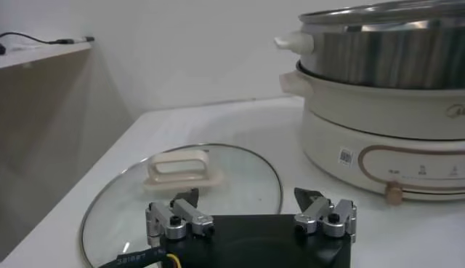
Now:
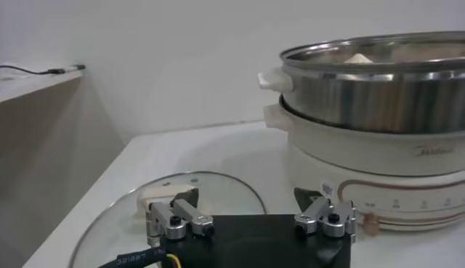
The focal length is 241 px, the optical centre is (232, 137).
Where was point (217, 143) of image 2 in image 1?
[228, 118]
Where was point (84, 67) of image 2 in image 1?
[93, 39]
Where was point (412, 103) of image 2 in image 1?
[451, 53]
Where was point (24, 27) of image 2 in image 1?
out of view
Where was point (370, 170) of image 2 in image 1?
[395, 133]
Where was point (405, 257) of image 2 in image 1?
[429, 226]
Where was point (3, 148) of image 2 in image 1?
[16, 123]
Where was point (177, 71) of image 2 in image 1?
[188, 44]
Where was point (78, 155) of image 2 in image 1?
[88, 131]
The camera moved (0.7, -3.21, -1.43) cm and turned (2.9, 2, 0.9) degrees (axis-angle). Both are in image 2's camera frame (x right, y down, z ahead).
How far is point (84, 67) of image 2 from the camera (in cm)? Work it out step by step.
Match in image 1: (93, 39)
Lens distortion: small
Corrected for the turn = (93, 39) rotated by (-2.9, -2, -0.9) degrees = (83, 53)
Parallax in y = 53 − 67 = -14 px
Pixels from centre = 53 − 137 = -84 px
Depth = (focal length × move down − pixels from centre × move ahead) / parallax = (241 × (-3.21) − (-84) × (-1.43)) / (-14) = (-773.61 − 120.12) / (-14) = -893.73 / (-14) = 63.8 cm
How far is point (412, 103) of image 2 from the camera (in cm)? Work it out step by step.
Match in image 1: (451, 53)
Lens distortion: small
Corrected for the turn = (451, 53) rotated by (-2.9, -2, -0.9) degrees = (432, 66)
Parallax in y = 66 − 103 = -37 px
Pixels from centre = 66 − 137 = -71 px
Depth = (focal length × move down − pixels from centre × move ahead) / parallax = (241 × (-3.21) − (-71) × (-1.43)) / (-37) = (-773.61 − 101.53) / (-37) = -875.14 / (-37) = 23.7 cm
